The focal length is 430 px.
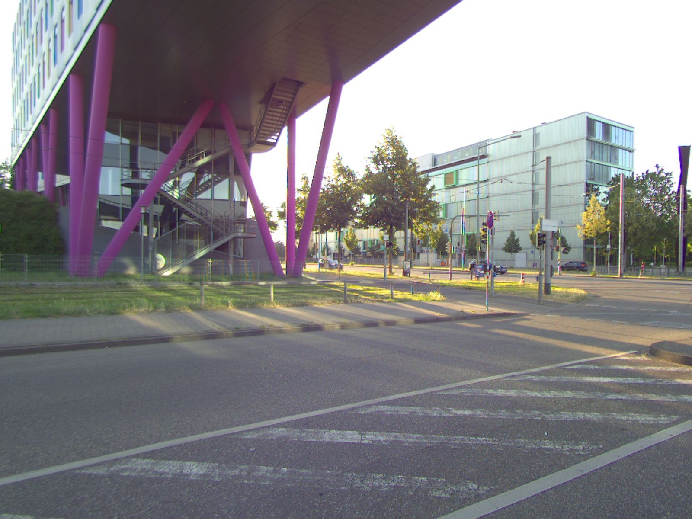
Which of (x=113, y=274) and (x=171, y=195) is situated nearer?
(x=113, y=274)

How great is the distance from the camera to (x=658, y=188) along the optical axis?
6406 centimetres

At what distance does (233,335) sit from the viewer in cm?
905

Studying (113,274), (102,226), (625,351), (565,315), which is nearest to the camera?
(625,351)

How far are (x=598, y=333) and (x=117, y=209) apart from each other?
34526 mm

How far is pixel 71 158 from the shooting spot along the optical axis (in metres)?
26.4

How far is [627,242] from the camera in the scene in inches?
2684

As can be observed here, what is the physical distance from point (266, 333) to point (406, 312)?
183 inches

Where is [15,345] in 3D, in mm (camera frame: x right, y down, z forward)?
(-5559, 1400, 7447)

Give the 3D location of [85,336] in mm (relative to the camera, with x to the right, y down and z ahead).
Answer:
(-4878, 1385, 8228)

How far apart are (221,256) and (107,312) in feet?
82.7

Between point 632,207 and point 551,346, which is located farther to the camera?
point 632,207

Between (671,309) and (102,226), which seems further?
(102,226)

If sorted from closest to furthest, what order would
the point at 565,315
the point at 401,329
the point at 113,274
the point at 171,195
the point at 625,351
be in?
the point at 625,351 < the point at 401,329 < the point at 565,315 < the point at 113,274 < the point at 171,195

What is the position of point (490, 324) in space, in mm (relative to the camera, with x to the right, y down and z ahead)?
(3735, 1598, 10784)

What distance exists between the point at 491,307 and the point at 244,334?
864 cm

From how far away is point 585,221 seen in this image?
3791 centimetres

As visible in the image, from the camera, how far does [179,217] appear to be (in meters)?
35.2

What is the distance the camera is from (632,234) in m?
57.4

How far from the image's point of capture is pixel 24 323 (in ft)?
30.5

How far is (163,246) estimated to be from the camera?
34.3 meters

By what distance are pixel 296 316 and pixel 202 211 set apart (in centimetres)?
2506

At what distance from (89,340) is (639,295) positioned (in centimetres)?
2084
